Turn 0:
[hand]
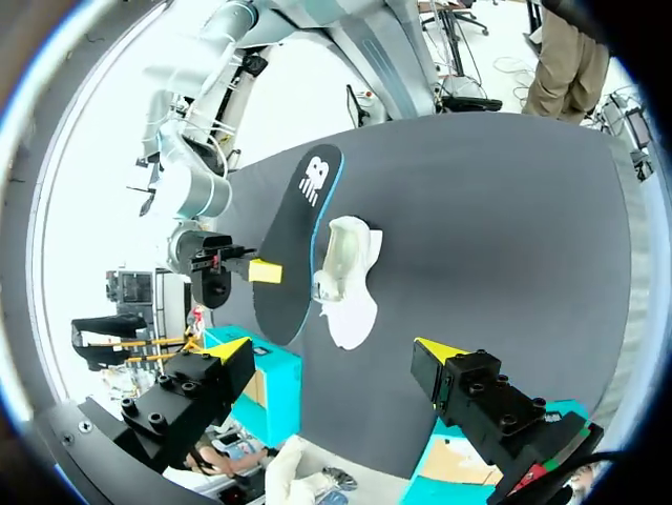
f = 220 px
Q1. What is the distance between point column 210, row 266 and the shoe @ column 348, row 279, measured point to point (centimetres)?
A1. The actual distance between point column 210, row 266 and the shoe @ column 348, row 279 is close to 24 centimetres.

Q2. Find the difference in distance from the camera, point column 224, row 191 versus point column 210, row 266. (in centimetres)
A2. Relative to the camera, point column 224, row 191 is deeper than point column 210, row 266 by 17 centimetres.

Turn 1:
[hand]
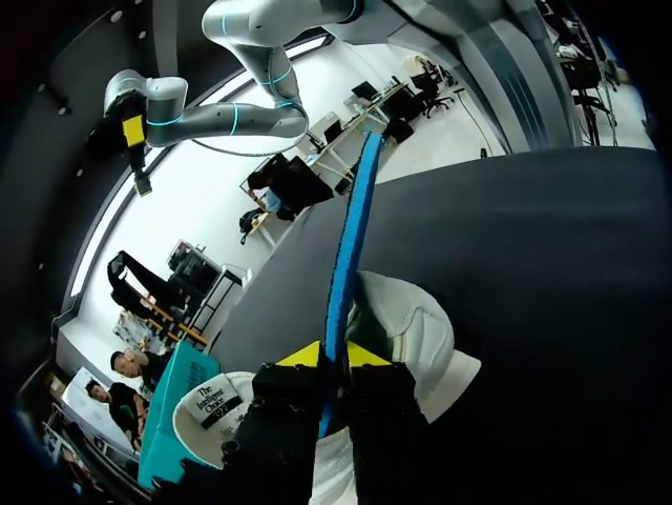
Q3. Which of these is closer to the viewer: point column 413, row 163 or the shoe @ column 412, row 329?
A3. For point column 413, row 163 versus the shoe @ column 412, row 329, closer to the camera is the shoe @ column 412, row 329.

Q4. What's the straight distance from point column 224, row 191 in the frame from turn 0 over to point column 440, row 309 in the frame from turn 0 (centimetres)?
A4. Straight-line distance, point column 224, row 191 in the frame from turn 0 to point column 440, row 309 in the frame from turn 0: 53 centimetres.

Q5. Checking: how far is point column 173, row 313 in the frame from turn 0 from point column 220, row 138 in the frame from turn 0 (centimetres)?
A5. A straight line from point column 173, row 313 in the frame from turn 0 to point column 220, row 138 in the frame from turn 0 would be 269 centimetres long.

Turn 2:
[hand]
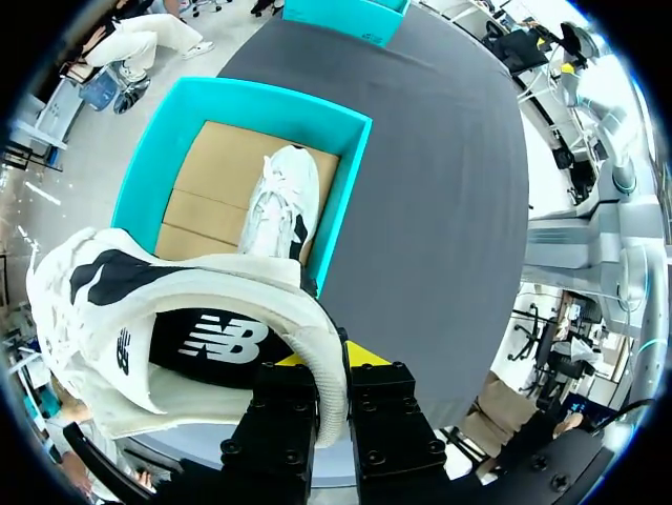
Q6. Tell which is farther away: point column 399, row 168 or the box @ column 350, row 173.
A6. In terms of distance to the camera, between point column 399, row 168 and the box @ column 350, row 173 the larger belongs to point column 399, row 168.

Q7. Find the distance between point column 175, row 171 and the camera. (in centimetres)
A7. Measured from the camera, point column 175, row 171 is 30 centimetres away.

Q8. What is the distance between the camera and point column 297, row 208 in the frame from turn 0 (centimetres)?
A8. Judging by eye, point column 297, row 208 in the frame from turn 0 is 25 centimetres from the camera.

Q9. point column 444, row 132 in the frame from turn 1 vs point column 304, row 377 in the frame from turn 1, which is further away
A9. Between point column 444, row 132 in the frame from turn 1 and point column 304, row 377 in the frame from turn 1, the one lying at greater depth is point column 444, row 132 in the frame from turn 1.

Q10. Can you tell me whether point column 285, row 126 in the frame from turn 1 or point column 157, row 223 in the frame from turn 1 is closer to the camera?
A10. Comparing point column 285, row 126 in the frame from turn 1 with point column 157, row 223 in the frame from turn 1, the nearer to the camera is point column 285, row 126 in the frame from turn 1.

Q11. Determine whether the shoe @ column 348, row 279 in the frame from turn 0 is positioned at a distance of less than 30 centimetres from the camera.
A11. No

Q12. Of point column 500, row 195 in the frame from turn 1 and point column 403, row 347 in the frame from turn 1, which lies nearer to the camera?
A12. Between point column 403, row 347 in the frame from turn 1 and point column 500, row 195 in the frame from turn 1, the nearer to the camera turns out to be point column 403, row 347 in the frame from turn 1.

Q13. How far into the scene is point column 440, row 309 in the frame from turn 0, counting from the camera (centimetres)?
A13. The distance from the camera to point column 440, row 309 in the frame from turn 0 is 41 centimetres.

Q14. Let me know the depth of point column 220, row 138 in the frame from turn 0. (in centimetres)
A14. Point column 220, row 138 in the frame from turn 0 is at a depth of 265 centimetres.

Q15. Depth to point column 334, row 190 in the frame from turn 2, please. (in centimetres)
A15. From the lens, point column 334, row 190 in the frame from turn 2 is about 33 centimetres away.

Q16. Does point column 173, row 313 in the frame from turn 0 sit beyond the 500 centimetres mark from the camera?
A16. No

